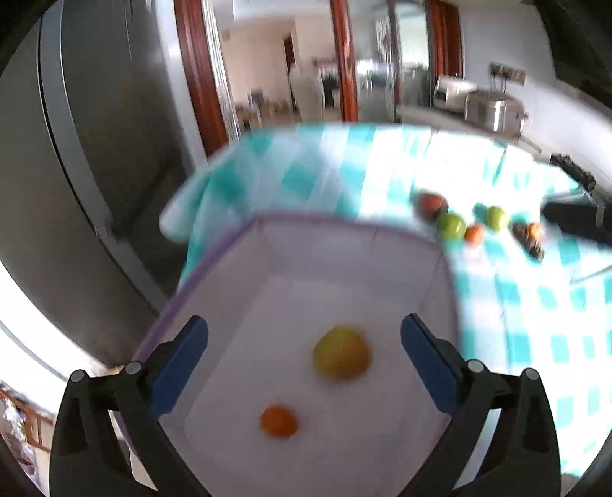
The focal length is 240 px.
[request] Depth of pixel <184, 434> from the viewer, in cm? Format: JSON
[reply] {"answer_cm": 20.6}
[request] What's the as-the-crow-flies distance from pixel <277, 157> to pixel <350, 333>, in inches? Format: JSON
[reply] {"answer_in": 11.1}
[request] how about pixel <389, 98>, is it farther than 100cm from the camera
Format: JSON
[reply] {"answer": true}
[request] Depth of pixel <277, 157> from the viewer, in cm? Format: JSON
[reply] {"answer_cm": 35.7}
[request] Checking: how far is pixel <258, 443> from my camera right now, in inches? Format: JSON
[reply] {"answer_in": 8.0}
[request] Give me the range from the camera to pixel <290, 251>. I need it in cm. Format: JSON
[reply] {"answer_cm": 35.0}
